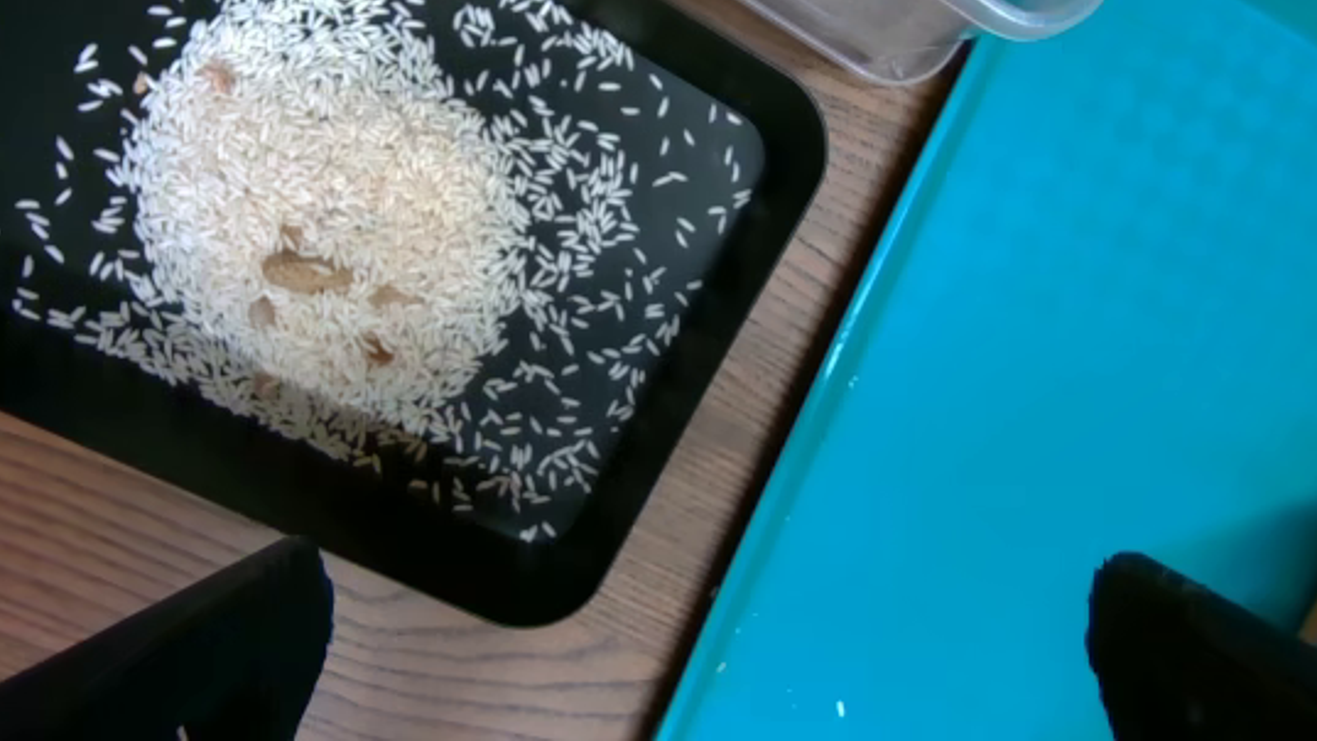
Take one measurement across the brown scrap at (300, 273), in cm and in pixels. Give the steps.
Real size: about 2.6 cm
Edges: (263, 264), (346, 285)
Size in the image = sqrt((346 - 263)^2 + (285 - 264)^2) = 86 px
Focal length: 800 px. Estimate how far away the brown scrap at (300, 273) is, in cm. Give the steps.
Distance from the camera = focal length * real size / size in the image = 800 * 2.6 / 86 = 24.2 cm
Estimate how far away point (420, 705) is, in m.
0.28
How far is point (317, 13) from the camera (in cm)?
24.5
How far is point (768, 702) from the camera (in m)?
0.30
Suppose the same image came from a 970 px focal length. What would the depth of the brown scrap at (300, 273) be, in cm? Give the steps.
Distance from the camera = focal length * real size / size in the image = 970 * 2.6 / 86 = 29.3 cm
